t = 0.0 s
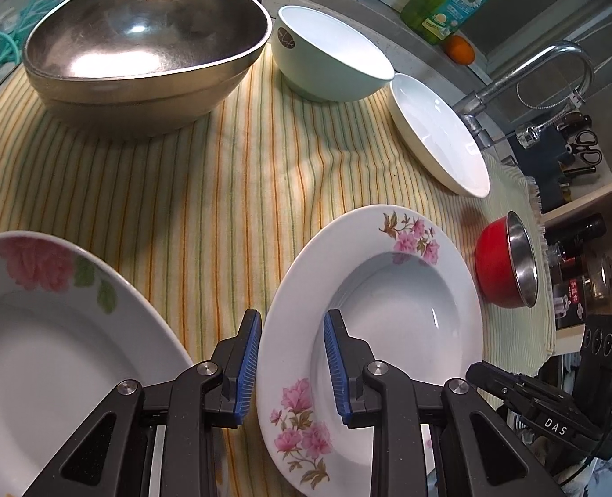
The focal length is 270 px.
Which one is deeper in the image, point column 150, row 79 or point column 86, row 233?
Point column 86, row 233.

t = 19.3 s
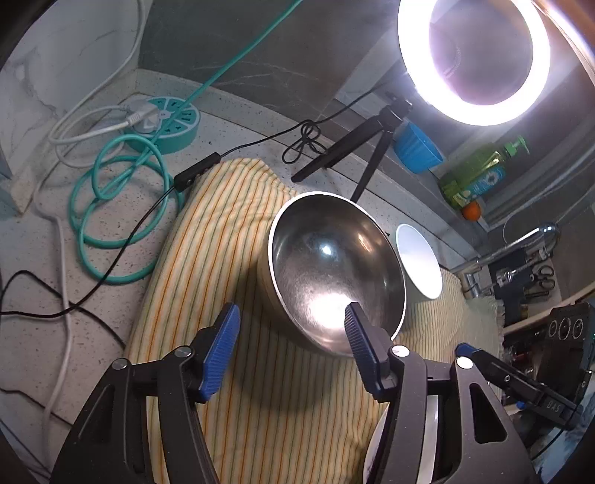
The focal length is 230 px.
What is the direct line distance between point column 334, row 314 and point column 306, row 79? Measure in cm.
33.4 cm.

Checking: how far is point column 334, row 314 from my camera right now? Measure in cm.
19.0 cm.

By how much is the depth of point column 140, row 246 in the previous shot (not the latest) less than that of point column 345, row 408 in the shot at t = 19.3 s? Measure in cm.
7.3 cm.

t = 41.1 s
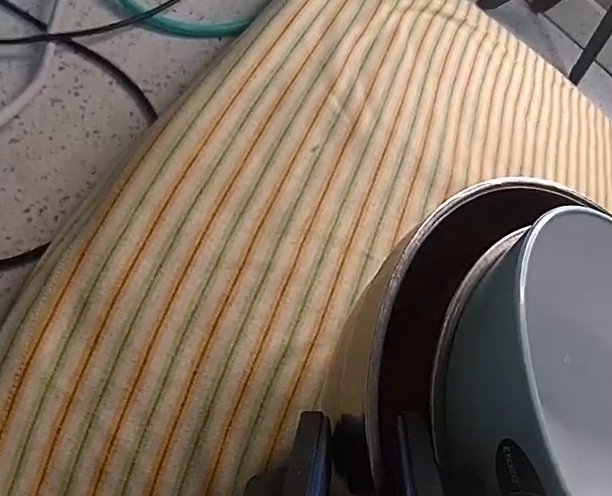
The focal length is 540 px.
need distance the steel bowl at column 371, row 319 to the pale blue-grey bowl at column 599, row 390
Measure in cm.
8.2 cm.

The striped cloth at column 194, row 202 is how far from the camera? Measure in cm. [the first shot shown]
14.1 cm.

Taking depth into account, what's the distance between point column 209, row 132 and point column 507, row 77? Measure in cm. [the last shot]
21.3 cm.

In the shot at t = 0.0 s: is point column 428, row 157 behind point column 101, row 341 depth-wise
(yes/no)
Yes.

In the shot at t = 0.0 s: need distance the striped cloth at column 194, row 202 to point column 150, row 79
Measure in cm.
7.8 cm.

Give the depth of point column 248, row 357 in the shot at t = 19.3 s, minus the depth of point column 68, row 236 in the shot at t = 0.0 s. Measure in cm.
7.6 cm.

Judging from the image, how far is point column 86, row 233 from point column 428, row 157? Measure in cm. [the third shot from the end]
27.0 cm.

